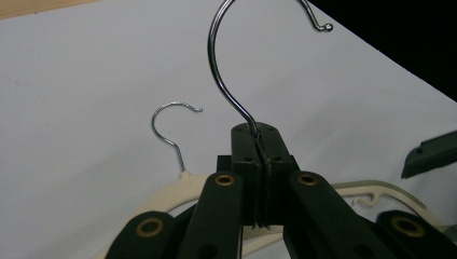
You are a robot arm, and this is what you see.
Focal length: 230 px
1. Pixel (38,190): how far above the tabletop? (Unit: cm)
0.0cm.
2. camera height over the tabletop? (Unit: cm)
19.0cm.
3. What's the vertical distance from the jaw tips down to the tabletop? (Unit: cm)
9.6cm.
